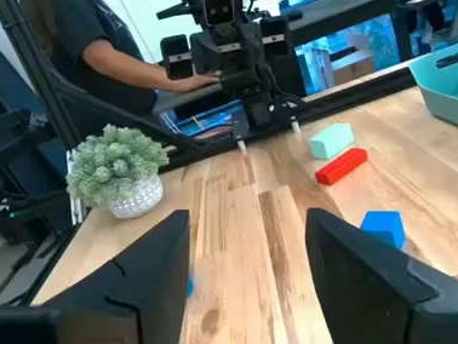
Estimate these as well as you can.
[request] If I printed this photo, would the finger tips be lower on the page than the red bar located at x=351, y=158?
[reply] Yes.
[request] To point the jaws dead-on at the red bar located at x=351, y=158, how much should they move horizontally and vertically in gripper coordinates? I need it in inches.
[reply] To center the red bar located at x=351, y=158 on the tool axis, the gripper moves 6.6 inches to the right and 5.0 inches down.
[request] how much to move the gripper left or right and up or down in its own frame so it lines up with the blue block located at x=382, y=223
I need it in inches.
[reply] You'd move 5.4 inches to the right and 4.8 inches down.
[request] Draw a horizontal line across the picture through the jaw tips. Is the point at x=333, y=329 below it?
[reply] Yes.
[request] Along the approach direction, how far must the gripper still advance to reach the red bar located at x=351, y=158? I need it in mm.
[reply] I'd say 392 millimeters.
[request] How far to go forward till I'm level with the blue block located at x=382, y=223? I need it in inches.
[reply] 8.3 inches or so.
